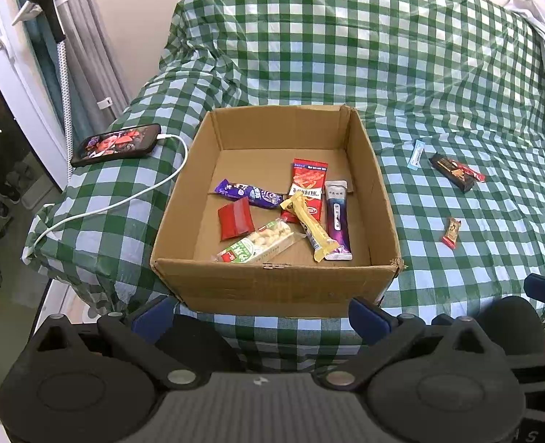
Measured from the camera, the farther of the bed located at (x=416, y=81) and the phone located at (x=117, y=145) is the bed.
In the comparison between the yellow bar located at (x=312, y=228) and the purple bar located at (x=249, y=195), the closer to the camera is the yellow bar.
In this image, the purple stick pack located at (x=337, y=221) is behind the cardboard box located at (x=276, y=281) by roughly 121 millimetres.
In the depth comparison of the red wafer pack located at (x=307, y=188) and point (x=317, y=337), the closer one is point (x=317, y=337).
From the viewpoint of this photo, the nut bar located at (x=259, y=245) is 376 millimetres away.
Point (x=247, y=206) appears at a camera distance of 432 millimetres.
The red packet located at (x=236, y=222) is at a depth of 413 millimetres.
